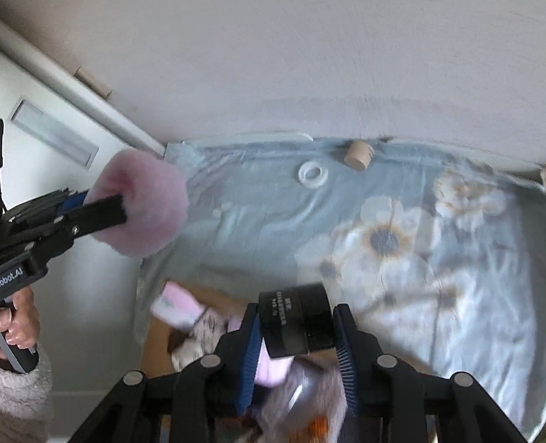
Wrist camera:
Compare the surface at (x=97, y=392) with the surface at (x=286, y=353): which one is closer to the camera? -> The surface at (x=286, y=353)
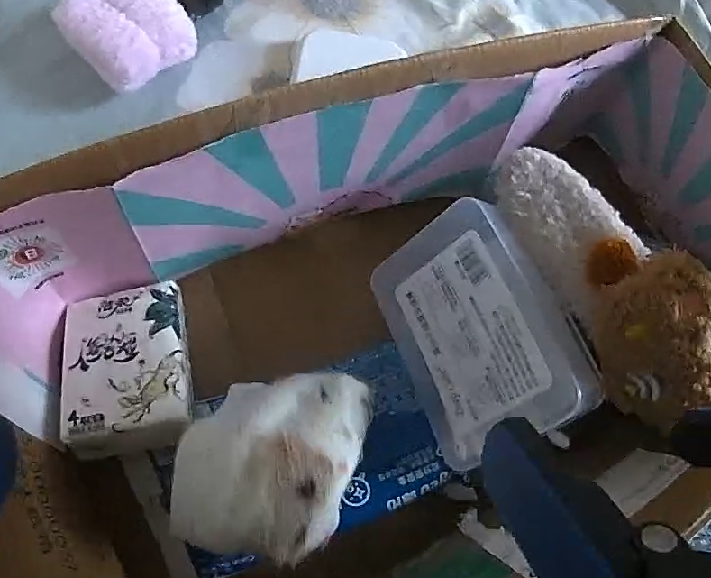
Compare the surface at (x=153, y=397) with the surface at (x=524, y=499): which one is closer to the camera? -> The surface at (x=524, y=499)
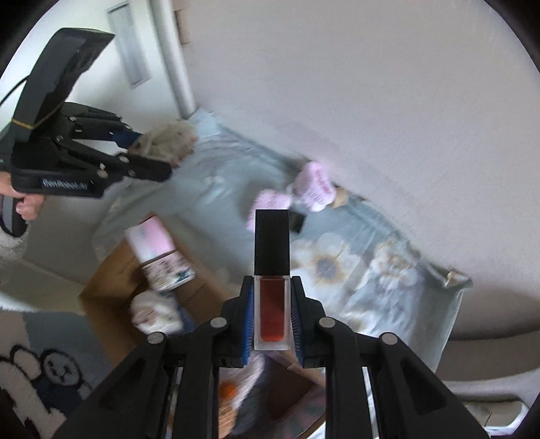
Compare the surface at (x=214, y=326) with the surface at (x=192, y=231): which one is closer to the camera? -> The surface at (x=214, y=326)
